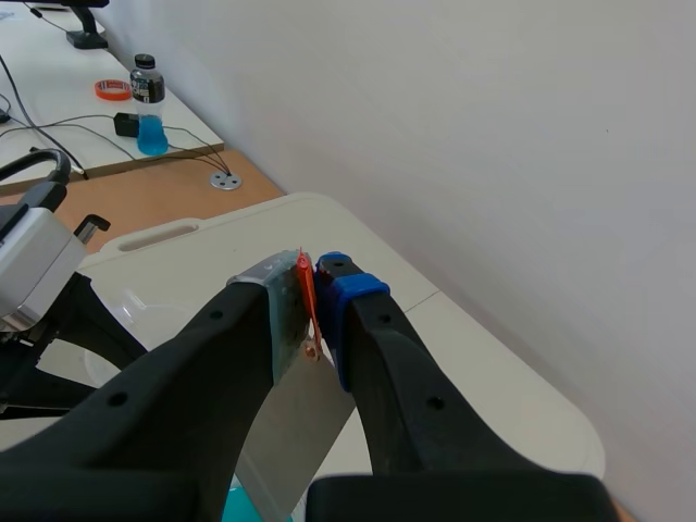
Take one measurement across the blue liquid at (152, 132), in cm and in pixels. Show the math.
Real size ≈ 9.2 cm
Edge pixels: (152, 115), (152, 154)
Size in the image = 154 - 115 = 39 px
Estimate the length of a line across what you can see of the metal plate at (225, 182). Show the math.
Real size ≈ 7.4 cm
Edge pixels: (210, 178), (241, 183)
Size in the image = √((241 - 210)² + (183 - 178)²) = 31 px
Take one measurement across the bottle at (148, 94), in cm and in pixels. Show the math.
Real size ≈ 22.4 cm
Edge pixels: (144, 55), (155, 154)
Size in the image = √((155 - 144)² + (154 - 55)²) = 100 px
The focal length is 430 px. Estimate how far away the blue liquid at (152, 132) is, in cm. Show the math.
Distance = focal length × real size / size in the image = 430 × 9.2 / 39 = 101.4 cm
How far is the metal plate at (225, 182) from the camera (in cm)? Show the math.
Distance = focal length × real size / size in the image = 430 × 7.4 / 31 = 102.6 cm
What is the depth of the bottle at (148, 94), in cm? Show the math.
Distance = focal length × real size / size in the image = 430 × 22.4 / 100 = 96.3 cm
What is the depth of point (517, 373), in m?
0.524
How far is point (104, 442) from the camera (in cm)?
5.5
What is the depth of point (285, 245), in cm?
59.2
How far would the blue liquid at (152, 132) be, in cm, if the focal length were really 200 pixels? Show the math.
Distance = focal length × real size / size in the image = 200 × 9.2 / 39 = 47.2 cm
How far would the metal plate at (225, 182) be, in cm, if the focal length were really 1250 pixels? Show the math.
Distance = focal length × real size / size in the image = 1250 × 7.4 / 31 = 298.4 cm
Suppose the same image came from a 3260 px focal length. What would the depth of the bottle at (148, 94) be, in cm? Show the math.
Distance = focal length × real size / size in the image = 3260 × 22.4 / 100 = 730.2 cm
